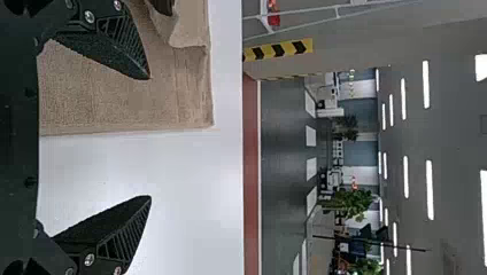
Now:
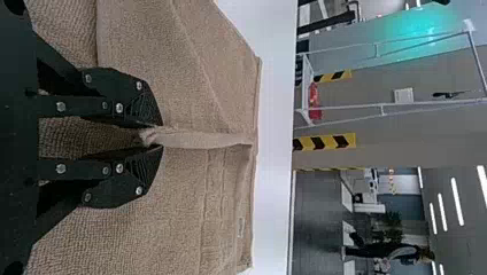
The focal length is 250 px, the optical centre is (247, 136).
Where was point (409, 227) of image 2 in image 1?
[364, 126]
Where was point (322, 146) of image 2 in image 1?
[281, 53]
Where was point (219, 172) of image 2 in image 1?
[183, 58]
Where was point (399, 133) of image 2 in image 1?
[350, 35]
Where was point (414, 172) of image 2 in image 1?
[372, 77]
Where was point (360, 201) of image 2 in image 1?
[322, 107]
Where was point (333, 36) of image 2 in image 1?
out of view
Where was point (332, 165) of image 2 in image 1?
[293, 72]
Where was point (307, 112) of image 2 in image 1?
[266, 19]
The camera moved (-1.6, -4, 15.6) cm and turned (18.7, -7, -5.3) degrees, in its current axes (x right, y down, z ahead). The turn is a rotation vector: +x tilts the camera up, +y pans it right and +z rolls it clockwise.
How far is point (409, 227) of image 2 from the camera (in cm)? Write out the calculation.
In image 1: (364, 126)
Lens distortion: small
Without the rotation = (364, 126) rotated by (-18.7, 7, 5.3) degrees = (408, 226)
Shift in x = 408 - 409 = -1 px, too small to triangulate
Depth by eye: about 1270.5 cm
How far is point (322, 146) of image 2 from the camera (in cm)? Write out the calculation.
In image 1: (281, 53)
Lens distortion: small
Without the rotation = (281, 53) rotated by (-18.7, 7, 5.3) degrees = (314, 141)
Shift in x = 314 - 322 = -8 px, too small to triangulate
Depth by eye: about 211.8 cm
